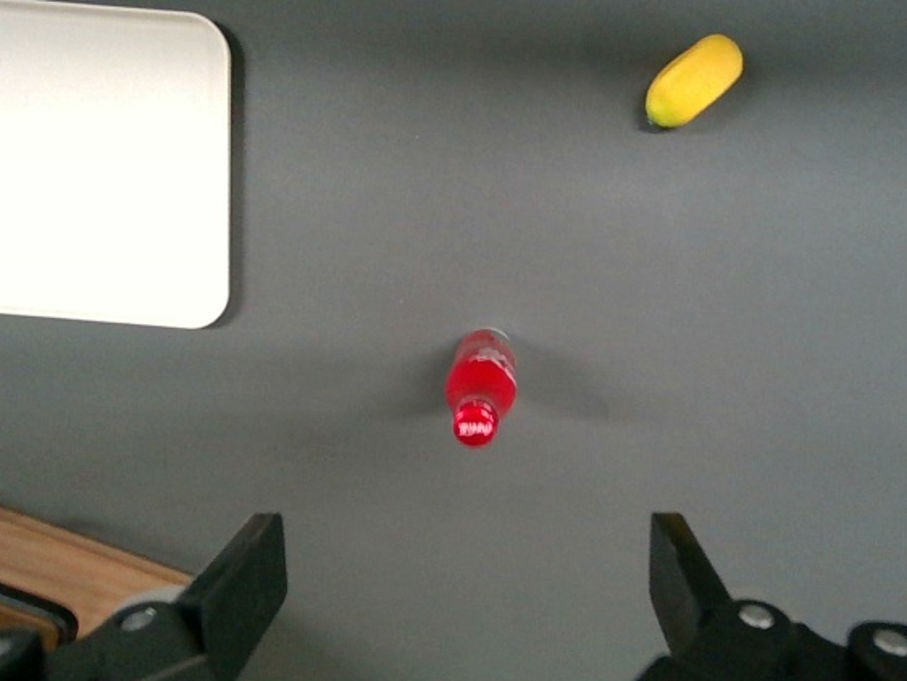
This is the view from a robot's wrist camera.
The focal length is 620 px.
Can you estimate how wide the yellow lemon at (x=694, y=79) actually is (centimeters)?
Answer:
4.7 cm
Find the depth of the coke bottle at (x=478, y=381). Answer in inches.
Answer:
16.7 in
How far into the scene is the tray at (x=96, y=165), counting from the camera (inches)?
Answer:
21.2 in
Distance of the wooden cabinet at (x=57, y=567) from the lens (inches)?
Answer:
21.6 in
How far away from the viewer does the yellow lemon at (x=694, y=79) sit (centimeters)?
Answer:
48.0 cm
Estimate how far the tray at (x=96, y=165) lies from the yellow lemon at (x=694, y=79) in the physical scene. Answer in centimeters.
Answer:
50.9 cm
